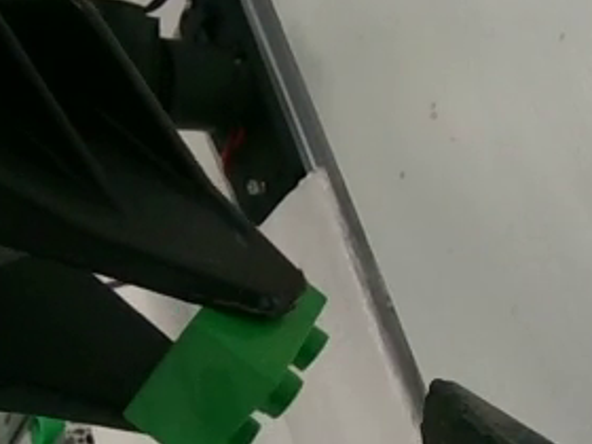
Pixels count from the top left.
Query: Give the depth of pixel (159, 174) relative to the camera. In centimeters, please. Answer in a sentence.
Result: The camera sees pixel (159, 174) at a depth of 16 centimeters.
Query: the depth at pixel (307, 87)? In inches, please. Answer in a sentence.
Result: The distance between the lens and pixel (307, 87) is 21 inches.
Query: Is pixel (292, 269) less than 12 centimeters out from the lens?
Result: No
